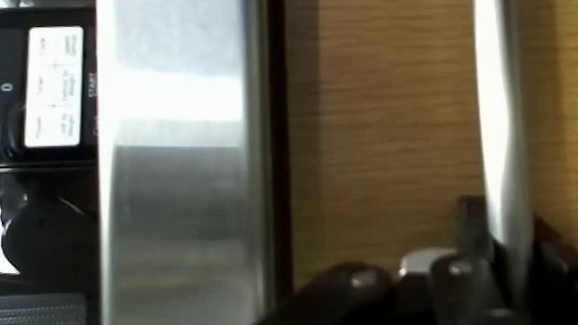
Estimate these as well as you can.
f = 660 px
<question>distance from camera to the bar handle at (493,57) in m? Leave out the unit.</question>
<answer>0.140</answer>
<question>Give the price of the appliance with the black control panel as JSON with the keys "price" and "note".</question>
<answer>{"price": null, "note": "can't tell from the photo"}</answer>
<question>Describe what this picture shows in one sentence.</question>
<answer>A close, sideways view shows part of an appliance with a black control panel and a shiny steel strip, next to a wood-grain surface with a silver rod in front of it and dark gripper parts at the bottom.</answer>
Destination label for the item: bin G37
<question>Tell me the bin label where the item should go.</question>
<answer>Bin G37</answer>
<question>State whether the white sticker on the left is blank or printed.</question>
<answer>Printed with text</answer>
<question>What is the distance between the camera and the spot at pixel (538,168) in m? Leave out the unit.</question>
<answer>0.169</answer>
